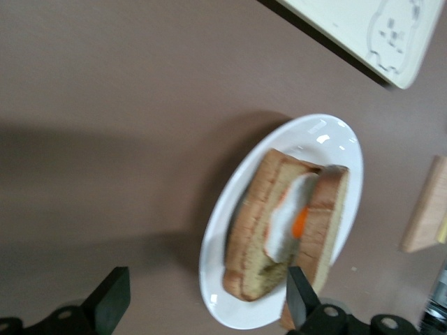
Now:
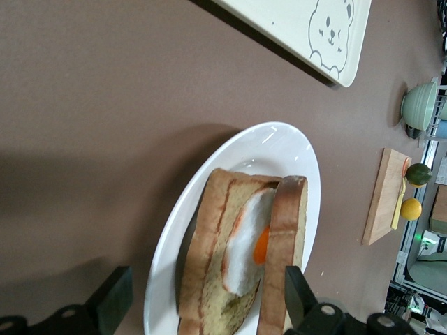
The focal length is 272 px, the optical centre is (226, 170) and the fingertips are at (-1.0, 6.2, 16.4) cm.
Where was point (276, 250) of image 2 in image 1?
[313, 224]
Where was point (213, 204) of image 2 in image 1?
[264, 177]
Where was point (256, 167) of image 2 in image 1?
[304, 153]
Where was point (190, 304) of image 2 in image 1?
[235, 257]
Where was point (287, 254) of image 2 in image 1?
[322, 228]
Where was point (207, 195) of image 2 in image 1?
[260, 169]
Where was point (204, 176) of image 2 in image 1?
[260, 153]
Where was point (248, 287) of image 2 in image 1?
[284, 256]
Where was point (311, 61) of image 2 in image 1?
[368, 62]
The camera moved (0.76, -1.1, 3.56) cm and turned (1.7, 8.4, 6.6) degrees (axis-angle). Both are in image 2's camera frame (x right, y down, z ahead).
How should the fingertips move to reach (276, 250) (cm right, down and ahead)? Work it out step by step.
In image 1: (313, 224)
Lens distortion: small
Without the rotation = (313, 224) rotated by (-1.7, -8.4, -6.6) degrees = (277, 222)
Shift in y = 222 − 250 = -28 px
Pixels from centre = 222 − 170 = 52 px
Depth = (focal length × move down − pixels from centre × move ahead) / shift = (272 × (-1.1) − 52 × 3.56) / (-28) = (-299.2 − 185.12) / (-28) = -484.32 / (-28) = 17.3 cm
Right of the camera = (x − centre x) × depth / focal length = (276 − 226) × 17.3 / 272 = 3.2 cm
Down from the camera = (y − centre y) × depth / focal length = (250 − 170) × 17.3 / 272 = 5.1 cm
From the fingertips = (right, down, depth) − fingertips = (3.2, 5.1, 17.3) − (-1.0, 6.2, 16.4) = (4.2, -1.1, 0.9) cm
Between the fingers? maybe
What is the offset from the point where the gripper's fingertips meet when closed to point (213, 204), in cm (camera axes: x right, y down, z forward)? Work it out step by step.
In image 1: (264, 177)
Lens distortion: small
Without the rotation = (264, 177) rotated by (-1.7, -8.4, -6.6) degrees = (225, 183)
Shift in y = 183 − 204 = -21 px
Pixels from centre = 183 − 170 = 13 px
Depth = (focal length × move down − pixels from centre × move ahead) / shift = (272 × (-1.1) − 13 × 3.56) / (-21) = (-299.2 − 46.28) / (-21) = -345.48 / (-21) = 16.5 cm
Right of the camera = (x − centre x) × depth / focal length = (213 − 226) × 16.5 / 272 = -0.8 cm
Down from the camera = (y − centre y) × depth / focal length = (204 − 170) × 16.5 / 272 = 2.1 cm
From the fingertips = (right, down, depth) − fingertips = (-0.8, 2.1, 16.5) − (-1.0, 6.2, 16.4) = (0.2, -4.1, 0.1) cm
Between the fingers? no
